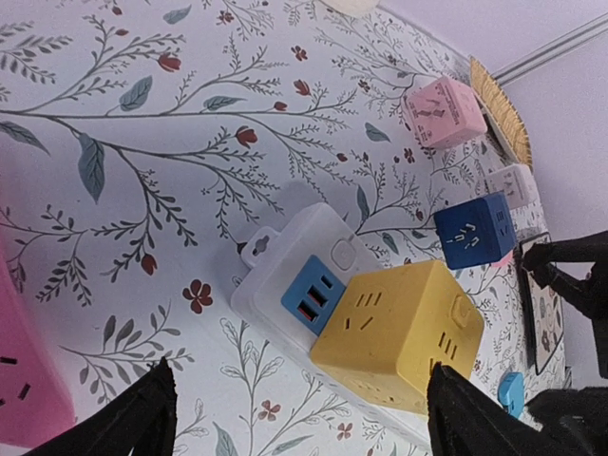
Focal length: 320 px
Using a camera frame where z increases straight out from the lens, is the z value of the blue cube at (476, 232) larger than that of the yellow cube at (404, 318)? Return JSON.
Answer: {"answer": "yes"}
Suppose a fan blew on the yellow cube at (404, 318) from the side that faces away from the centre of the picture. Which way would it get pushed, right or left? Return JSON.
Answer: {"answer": "left"}
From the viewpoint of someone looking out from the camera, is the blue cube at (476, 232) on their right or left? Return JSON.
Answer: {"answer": "right"}
